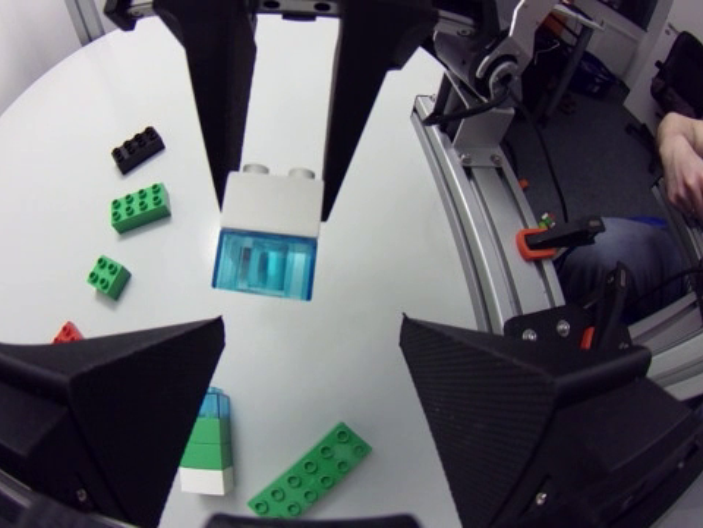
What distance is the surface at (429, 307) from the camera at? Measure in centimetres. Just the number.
28.3

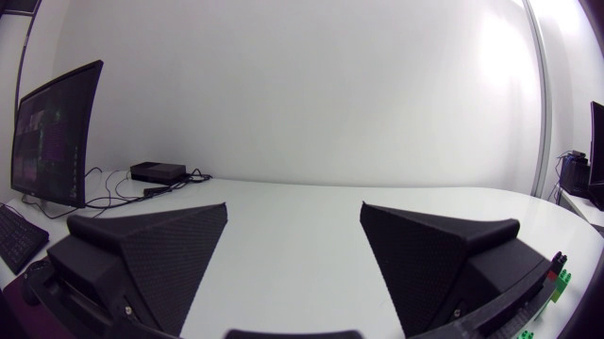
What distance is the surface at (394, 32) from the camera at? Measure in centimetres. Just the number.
66.9

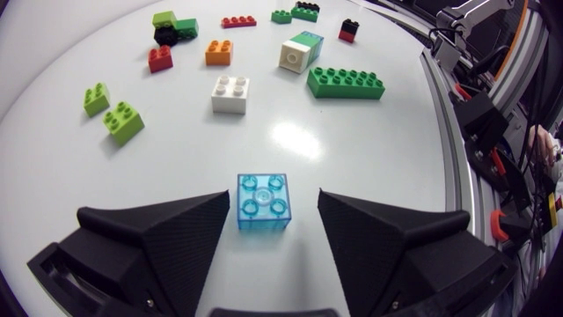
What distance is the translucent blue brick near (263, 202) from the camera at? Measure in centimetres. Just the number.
11.4

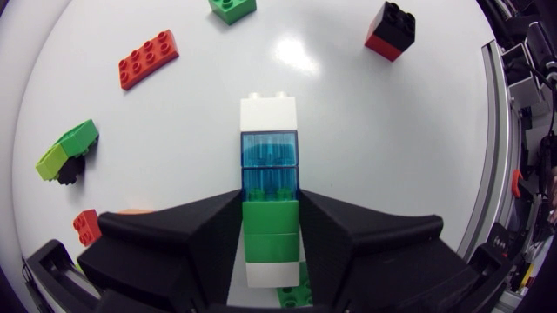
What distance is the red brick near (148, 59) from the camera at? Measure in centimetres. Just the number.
13.7

